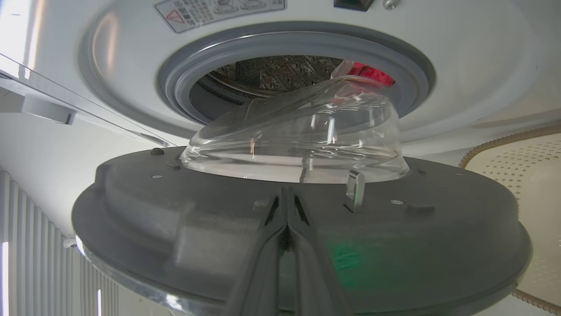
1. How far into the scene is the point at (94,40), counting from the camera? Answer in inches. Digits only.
6.1
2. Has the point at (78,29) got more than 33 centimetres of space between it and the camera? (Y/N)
N.
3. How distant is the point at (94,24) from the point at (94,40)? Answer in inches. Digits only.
0.7
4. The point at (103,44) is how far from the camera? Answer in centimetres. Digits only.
16.1
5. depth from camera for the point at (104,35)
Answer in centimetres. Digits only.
15.3
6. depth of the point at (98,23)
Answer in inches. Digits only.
5.5
